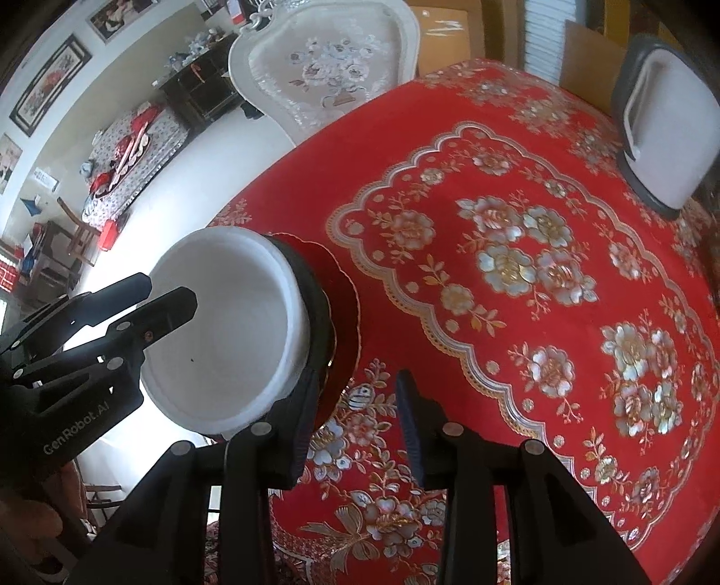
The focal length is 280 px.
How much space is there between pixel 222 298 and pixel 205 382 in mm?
72

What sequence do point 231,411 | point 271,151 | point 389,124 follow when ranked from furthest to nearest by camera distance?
point 271,151 → point 389,124 → point 231,411

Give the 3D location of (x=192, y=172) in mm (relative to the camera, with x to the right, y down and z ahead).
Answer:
(-1431, -1157, 1899)

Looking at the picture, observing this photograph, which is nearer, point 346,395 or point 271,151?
point 346,395

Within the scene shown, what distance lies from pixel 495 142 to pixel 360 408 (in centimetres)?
35.4

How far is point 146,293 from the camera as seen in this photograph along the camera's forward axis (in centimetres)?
14.2

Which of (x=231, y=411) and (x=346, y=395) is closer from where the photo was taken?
(x=231, y=411)

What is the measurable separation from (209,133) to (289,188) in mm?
2784

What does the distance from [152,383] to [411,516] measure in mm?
235

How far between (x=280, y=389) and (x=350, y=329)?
0.07m

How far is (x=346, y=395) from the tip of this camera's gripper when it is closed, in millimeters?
112

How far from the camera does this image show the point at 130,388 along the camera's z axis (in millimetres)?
66

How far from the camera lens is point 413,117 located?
13.26 inches

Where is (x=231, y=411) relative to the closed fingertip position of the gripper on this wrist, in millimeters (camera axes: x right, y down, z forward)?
(-90, 38, 42)

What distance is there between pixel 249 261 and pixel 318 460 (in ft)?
0.58

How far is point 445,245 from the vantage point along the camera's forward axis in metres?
0.26

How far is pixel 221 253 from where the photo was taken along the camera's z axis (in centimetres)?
19.6

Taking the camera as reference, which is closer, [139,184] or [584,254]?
[584,254]

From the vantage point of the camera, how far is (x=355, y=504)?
0.645ft

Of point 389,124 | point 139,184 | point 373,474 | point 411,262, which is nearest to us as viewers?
point 373,474

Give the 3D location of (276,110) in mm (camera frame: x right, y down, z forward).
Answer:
(-212, -516, 581)

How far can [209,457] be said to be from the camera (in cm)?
6.7

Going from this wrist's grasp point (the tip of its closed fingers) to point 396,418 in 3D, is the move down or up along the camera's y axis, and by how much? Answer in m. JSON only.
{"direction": "down", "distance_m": 0.058}

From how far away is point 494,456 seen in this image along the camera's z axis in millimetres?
68

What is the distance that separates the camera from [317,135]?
37.6 cm

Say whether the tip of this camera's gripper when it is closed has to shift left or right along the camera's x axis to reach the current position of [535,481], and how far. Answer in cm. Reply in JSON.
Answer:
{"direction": "right", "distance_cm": 4.8}

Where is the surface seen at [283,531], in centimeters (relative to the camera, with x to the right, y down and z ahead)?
(-7.2, 22.3, 19.8)
